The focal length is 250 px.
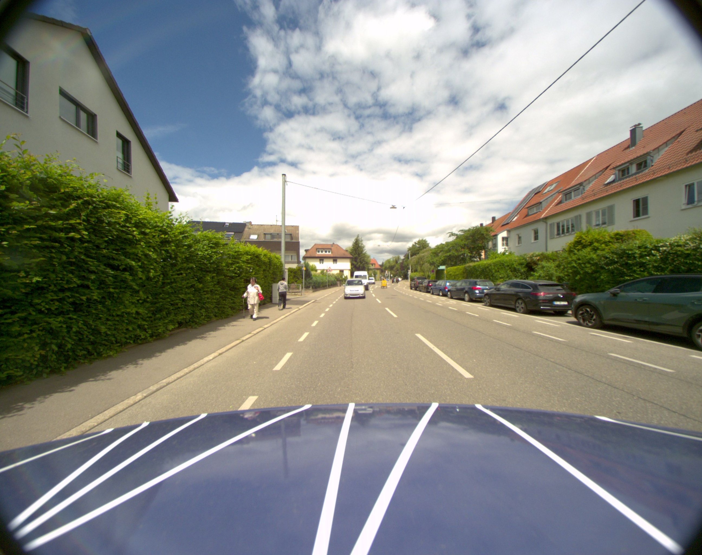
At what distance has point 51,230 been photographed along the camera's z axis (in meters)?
3.70

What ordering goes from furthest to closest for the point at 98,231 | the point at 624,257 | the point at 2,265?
the point at 624,257 → the point at 98,231 → the point at 2,265

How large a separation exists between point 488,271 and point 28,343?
23939 millimetres

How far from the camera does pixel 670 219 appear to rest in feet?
50.3

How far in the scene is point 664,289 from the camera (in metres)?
5.90

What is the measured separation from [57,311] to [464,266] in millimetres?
27969

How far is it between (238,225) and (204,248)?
33193 millimetres

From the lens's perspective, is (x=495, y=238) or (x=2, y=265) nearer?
(x=2, y=265)

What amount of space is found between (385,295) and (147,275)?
18308 mm

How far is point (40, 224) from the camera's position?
3511mm

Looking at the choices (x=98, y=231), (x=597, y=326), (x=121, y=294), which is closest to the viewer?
(x=98, y=231)

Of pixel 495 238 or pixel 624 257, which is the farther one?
pixel 495 238

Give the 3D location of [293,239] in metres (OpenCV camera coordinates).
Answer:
(-8.63, -5.95, 36.02)

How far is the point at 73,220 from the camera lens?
3915 millimetres

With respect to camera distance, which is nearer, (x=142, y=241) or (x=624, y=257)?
(x=142, y=241)

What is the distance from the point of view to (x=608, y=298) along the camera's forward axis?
706 centimetres

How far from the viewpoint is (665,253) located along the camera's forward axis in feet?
27.9

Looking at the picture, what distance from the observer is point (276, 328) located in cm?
870

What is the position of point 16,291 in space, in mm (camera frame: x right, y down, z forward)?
(-4544, 148, 3340)

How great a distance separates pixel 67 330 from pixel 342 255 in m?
59.4

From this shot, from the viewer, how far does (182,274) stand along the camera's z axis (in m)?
6.61

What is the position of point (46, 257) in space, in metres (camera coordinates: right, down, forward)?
(-4.46, -0.33, 3.59)

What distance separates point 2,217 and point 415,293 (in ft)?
78.8
